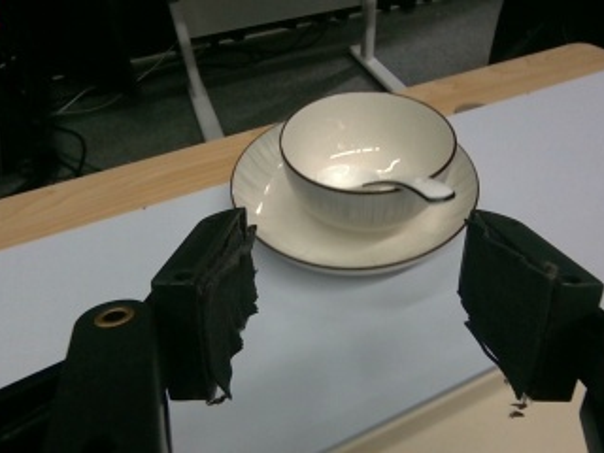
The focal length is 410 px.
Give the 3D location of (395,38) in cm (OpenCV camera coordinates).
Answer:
(47.1, -94.5, 203.7)

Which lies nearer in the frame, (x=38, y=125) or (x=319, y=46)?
(x=38, y=125)

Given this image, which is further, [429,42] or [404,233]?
[429,42]

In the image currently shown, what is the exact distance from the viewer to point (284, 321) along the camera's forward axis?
0.259 m

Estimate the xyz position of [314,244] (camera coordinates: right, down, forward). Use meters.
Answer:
(0.009, 0.013, 0.287)

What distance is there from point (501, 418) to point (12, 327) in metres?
0.299

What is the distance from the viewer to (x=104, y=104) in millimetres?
1753

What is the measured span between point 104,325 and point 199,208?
274 mm

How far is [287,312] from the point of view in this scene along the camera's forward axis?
263 millimetres

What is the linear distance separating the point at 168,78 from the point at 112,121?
1.236 feet

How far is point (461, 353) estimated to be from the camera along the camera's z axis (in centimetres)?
23.5

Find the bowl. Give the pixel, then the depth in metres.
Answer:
(369, 157), 0.316 metres

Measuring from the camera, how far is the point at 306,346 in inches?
9.68

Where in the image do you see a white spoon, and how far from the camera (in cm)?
(410, 187), 20.9 cm

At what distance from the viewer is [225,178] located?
0.391 meters

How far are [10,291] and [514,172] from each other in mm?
396

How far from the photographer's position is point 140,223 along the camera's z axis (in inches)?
12.96

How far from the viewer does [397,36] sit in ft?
6.755

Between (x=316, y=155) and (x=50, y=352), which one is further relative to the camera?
(x=316, y=155)

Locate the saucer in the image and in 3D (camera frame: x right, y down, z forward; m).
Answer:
[263,189], at (-0.029, -0.028, 0.316)
